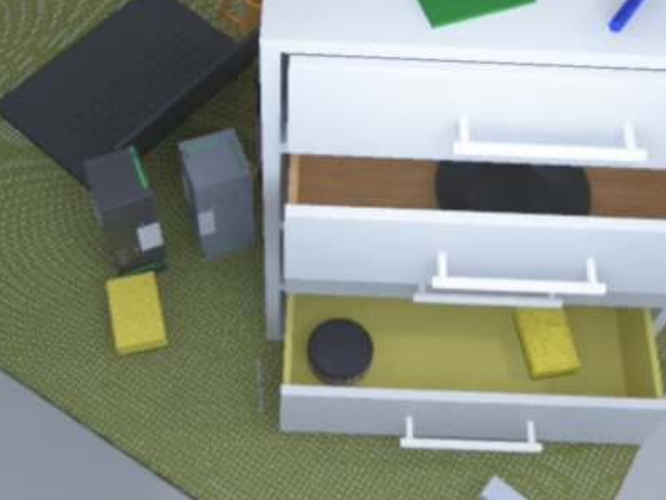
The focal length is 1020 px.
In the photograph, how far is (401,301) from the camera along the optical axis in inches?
54.28

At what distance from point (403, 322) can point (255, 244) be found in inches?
9.32

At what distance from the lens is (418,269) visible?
1.03 metres

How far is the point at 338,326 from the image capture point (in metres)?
1.32

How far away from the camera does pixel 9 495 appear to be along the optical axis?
2.19 m

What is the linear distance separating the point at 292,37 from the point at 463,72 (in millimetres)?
144

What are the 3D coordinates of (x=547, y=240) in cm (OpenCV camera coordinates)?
(20.3, -0.9, 97.2)

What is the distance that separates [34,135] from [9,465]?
999 millimetres

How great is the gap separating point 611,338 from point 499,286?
0.45 meters

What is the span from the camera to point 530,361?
1.32m

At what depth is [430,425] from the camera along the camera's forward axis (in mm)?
1256

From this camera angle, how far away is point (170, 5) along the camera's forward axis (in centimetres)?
161.2

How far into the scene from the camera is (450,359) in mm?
1342

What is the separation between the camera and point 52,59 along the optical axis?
155.1 centimetres

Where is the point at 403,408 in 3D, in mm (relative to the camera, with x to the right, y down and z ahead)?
(82, 185, 1206)

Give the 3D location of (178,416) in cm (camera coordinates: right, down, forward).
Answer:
(-19.6, 21.2, 130.8)
